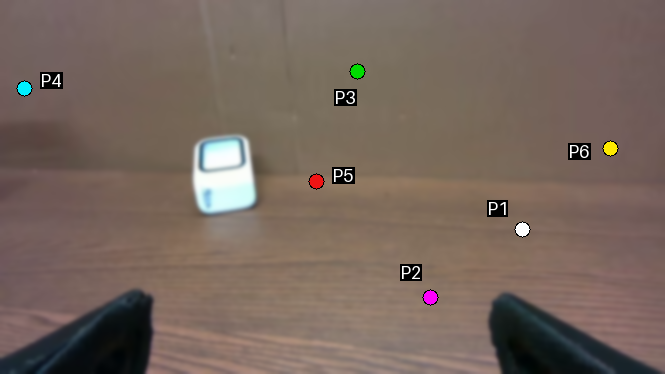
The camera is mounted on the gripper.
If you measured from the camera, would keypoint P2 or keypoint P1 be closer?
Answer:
Keypoint P2.
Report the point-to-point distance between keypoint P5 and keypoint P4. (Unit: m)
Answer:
Approx. 0.647 metres.
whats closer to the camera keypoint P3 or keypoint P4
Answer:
Keypoint P3.
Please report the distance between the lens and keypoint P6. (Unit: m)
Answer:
Approx. 0.546 metres.
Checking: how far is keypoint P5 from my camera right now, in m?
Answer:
Approx. 0.626 metres.
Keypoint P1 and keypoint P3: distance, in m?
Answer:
Approx. 0.348 metres.
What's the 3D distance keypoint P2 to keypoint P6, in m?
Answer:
Approx. 0.444 metres.
